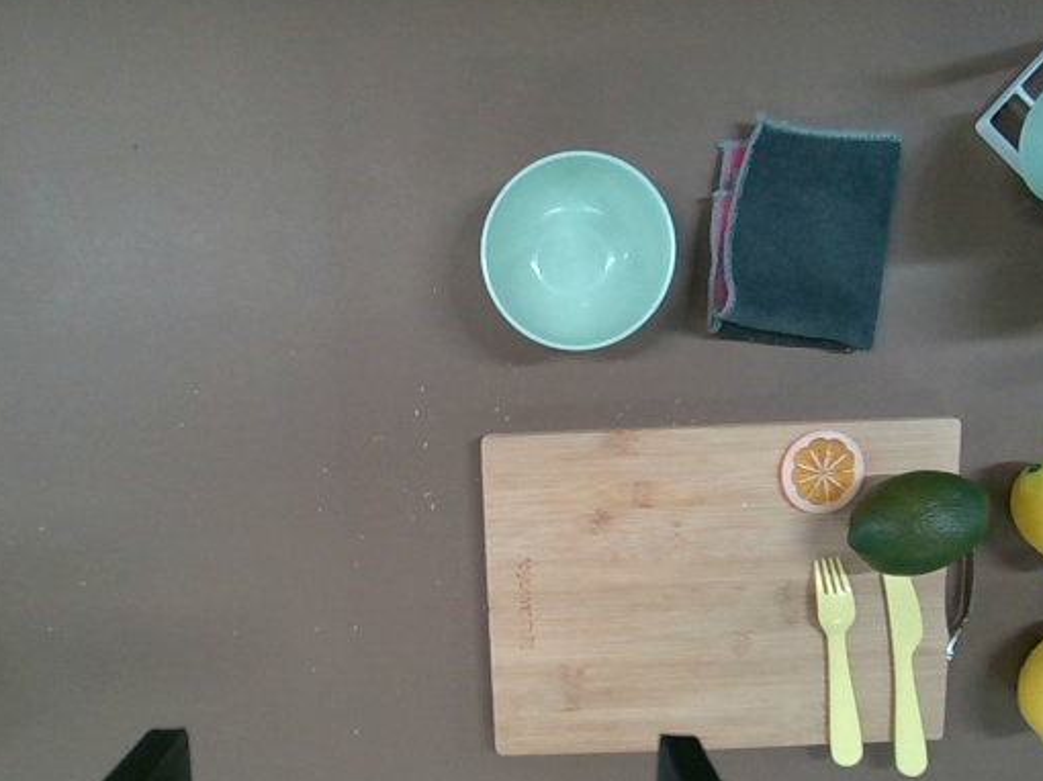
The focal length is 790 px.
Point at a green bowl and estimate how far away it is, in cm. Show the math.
Position in the image: (575, 252)
Edges: (578, 152), (578, 350)
Span in the image = 350 - 152 = 198 px
Physical span ~ 12.1 cm
Distance = focal length * physical span / span in the image = 790 * 12.1 / 198 = 48.3 cm
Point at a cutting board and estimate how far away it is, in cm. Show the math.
Position in the image: (653, 595)
Edges: (720, 425), (731, 746)
Span in the image = sqrt((731 - 720)**2 + (746 - 425)**2) = 321 px
Physical span ~ 23.8 cm
Distance = focal length * physical span / span in the image = 790 * 23.8 / 321 = 58.6 cm
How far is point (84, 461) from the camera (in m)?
0.574
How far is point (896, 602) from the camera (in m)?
0.555
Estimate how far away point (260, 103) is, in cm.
53.0
